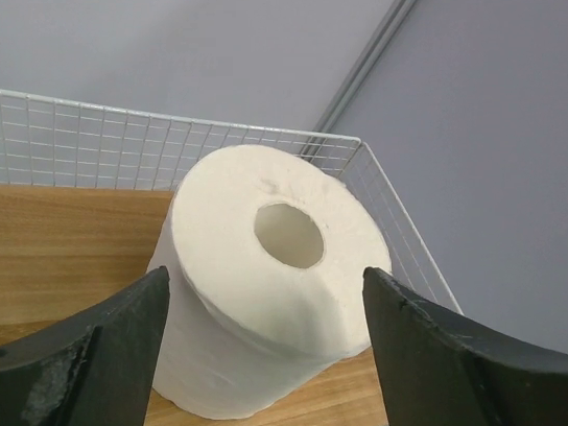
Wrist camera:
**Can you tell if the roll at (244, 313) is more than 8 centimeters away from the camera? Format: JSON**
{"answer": true}

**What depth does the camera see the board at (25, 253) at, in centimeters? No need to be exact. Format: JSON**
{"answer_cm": 23}

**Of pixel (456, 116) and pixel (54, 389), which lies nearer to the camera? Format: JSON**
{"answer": "pixel (54, 389)"}

